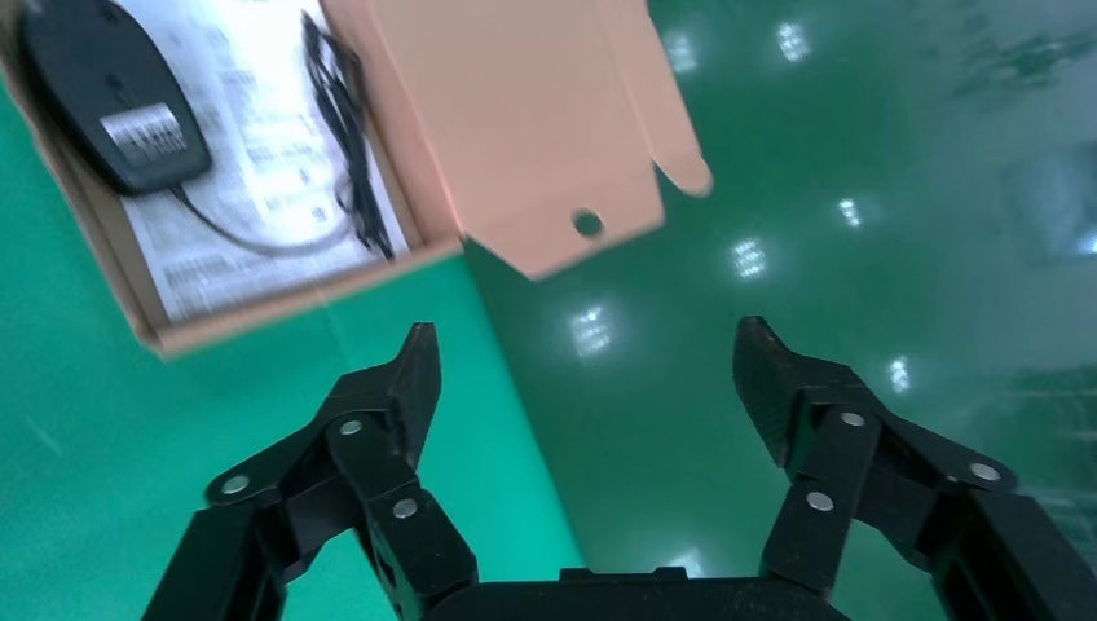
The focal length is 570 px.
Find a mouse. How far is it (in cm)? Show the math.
Pixel: (104, 84)
Endpoints: (57, 124), (163, 57)
Span in the image = sqrt((163 - 57)^2 + (124 - 57)^2) = 125 px
Real span ≈ 6.3 cm
Distance = focal length * real span / span in the image = 570 * 6.3 / 125 = 28.7 cm
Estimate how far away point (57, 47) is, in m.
0.281
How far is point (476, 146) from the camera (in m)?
0.376
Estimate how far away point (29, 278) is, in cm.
29.0
